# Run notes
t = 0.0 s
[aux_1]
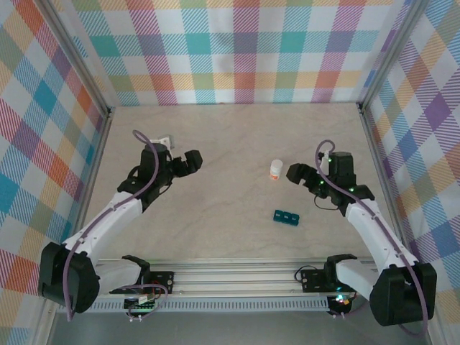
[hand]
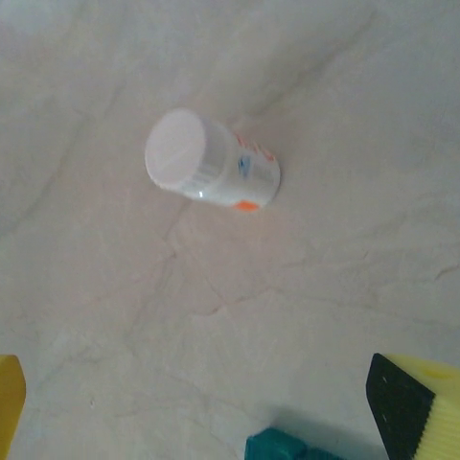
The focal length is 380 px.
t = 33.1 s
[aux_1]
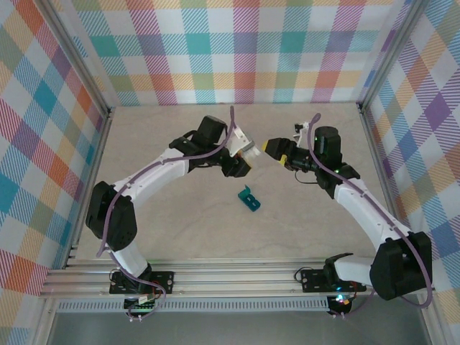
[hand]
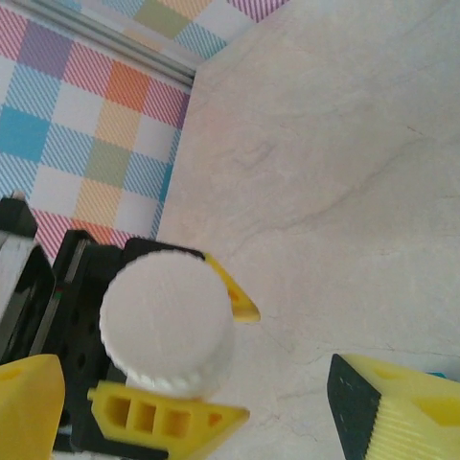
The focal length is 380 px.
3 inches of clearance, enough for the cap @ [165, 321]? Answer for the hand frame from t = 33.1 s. Yes.
